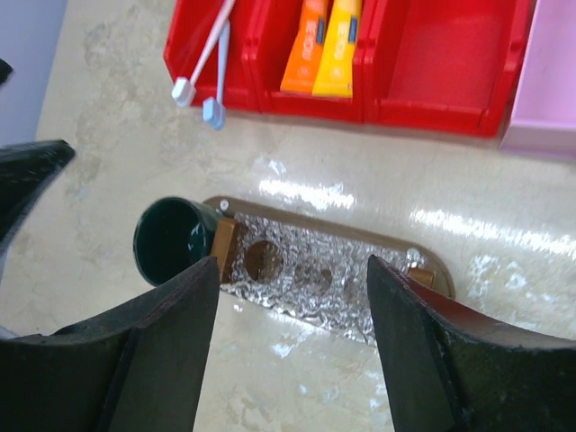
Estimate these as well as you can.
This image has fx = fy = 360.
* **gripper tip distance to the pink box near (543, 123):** 23cm
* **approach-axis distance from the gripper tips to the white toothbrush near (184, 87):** 30cm
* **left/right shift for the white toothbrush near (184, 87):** 13cm left
